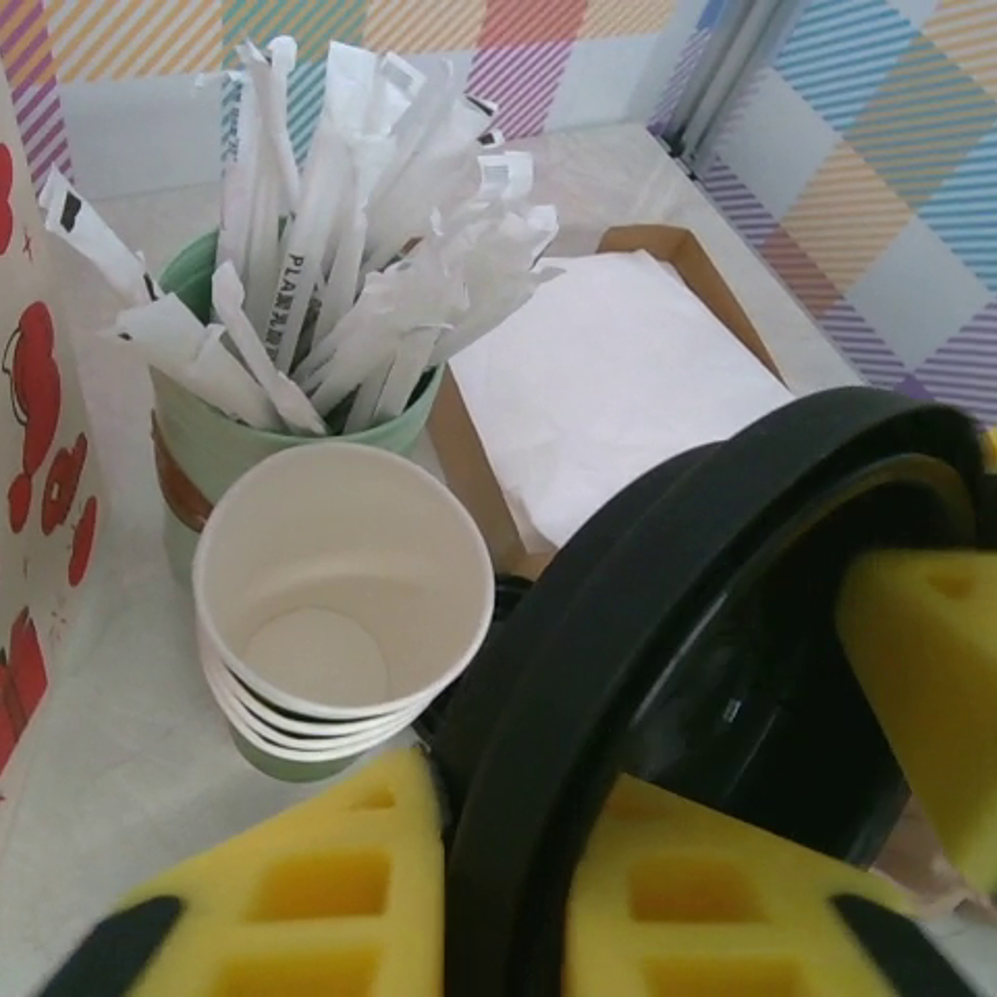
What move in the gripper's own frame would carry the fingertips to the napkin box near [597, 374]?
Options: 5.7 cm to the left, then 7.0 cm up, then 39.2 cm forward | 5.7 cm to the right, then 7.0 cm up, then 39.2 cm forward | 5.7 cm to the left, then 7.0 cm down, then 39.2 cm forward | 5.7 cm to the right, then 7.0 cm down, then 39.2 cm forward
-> 5.7 cm to the right, then 7.0 cm down, then 39.2 cm forward
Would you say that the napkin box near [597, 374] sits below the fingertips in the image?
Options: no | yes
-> no
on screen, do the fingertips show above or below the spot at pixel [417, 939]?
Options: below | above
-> above
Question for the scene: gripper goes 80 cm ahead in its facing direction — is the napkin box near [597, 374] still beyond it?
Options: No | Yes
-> No
